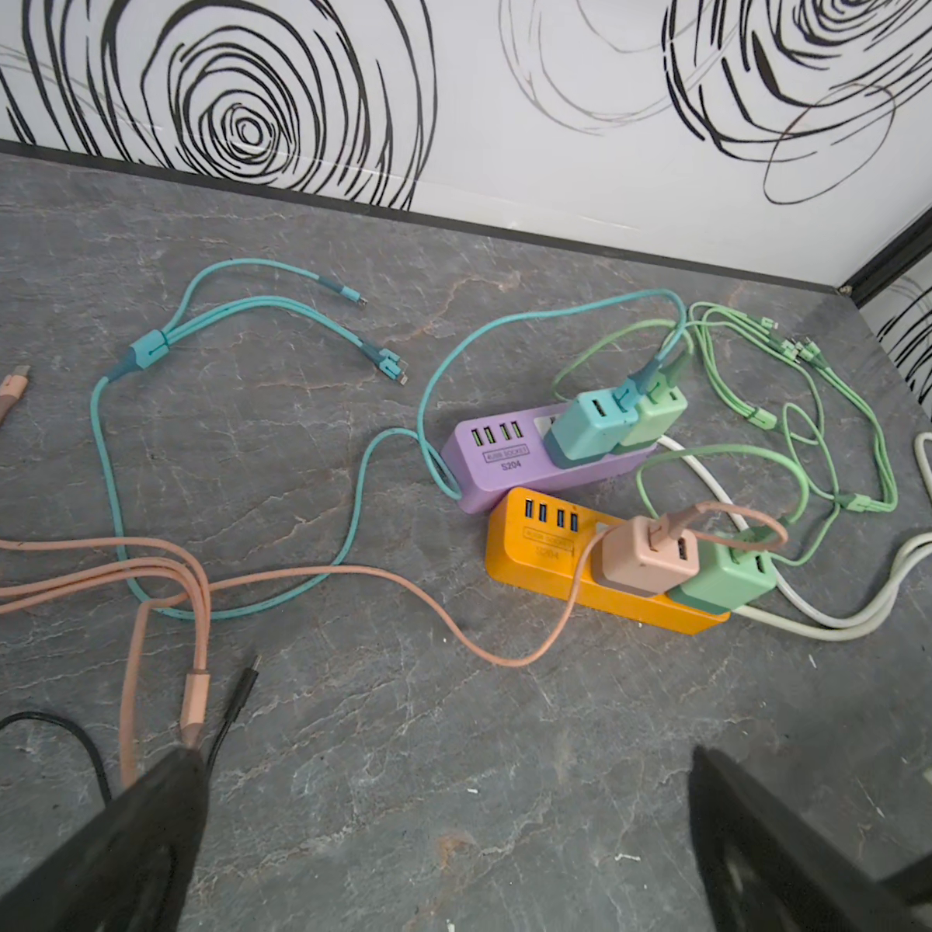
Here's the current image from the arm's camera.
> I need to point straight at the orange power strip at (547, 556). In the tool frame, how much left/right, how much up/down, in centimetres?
right by 6.3cm; down by 9.3cm
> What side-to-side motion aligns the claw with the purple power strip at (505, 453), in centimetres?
right by 4.1cm
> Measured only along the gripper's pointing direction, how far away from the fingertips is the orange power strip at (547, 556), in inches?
~7.7in
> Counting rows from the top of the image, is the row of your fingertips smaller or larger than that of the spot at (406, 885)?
smaller
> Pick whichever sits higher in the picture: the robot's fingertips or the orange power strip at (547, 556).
the orange power strip at (547, 556)
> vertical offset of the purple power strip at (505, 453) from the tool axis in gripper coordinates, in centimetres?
down by 5.2cm
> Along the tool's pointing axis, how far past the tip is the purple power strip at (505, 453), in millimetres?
~244mm
